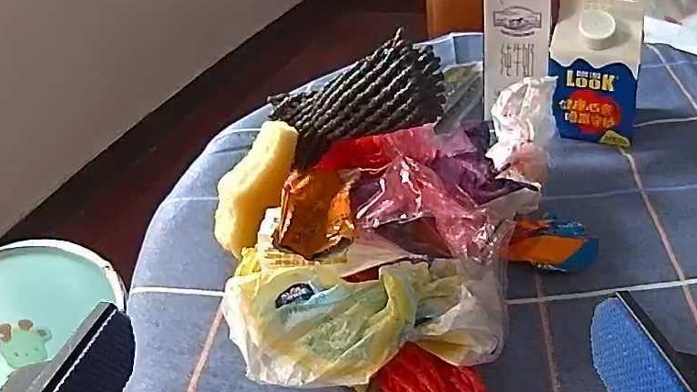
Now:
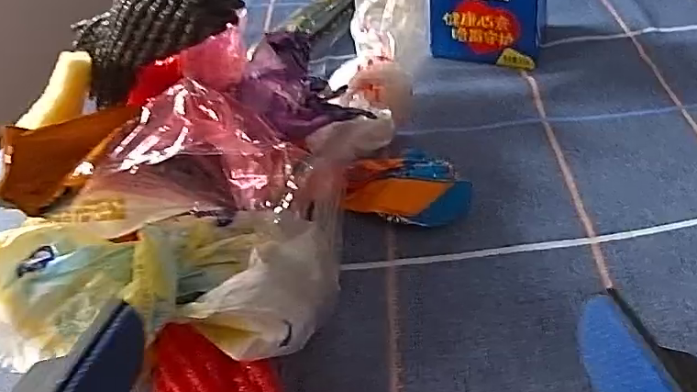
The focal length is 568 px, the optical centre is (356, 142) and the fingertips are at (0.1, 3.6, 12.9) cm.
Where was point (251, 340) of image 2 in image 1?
[465, 351]
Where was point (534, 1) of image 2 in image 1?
[633, 92]
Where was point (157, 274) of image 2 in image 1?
[405, 303]
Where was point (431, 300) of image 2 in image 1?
[573, 325]
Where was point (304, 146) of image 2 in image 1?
[494, 211]
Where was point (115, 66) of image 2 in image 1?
[322, 138]
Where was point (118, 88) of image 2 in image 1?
[315, 154]
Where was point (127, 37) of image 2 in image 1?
[343, 117]
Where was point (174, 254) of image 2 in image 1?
[412, 290]
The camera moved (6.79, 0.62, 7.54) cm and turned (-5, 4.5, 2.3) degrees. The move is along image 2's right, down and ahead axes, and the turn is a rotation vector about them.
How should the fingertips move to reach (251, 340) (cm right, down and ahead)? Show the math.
Same point in image 1: (465, 351)
Lens distortion: too large to triangulate
Depth by eye ~ 17.6 cm
Right of the camera ~ -3.4 cm
Down from the camera ~ 6.5 cm
From the fingertips = (right, down, depth) - fingertips = (-3.4, 6.5, 17.6) - (0.1, 3.6, 12.9) = (-3.5, 2.9, 4.7) cm
Is that point where the fingertips would close? no
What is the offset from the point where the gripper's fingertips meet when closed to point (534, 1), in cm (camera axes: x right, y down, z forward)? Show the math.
Same point in image 1: (633, 92)
Lens distortion: too large to triangulate
Depth by eye ~ 32.9 cm
Right of the camera ~ 10.9 cm
Down from the camera ~ -8.7 cm
From the fingertips = (right, down, depth) - fingertips = (10.9, -8.7, 32.9) - (0.1, 3.6, 12.9) = (10.8, -12.3, 20.0) cm
Is that point where the fingertips would close? no
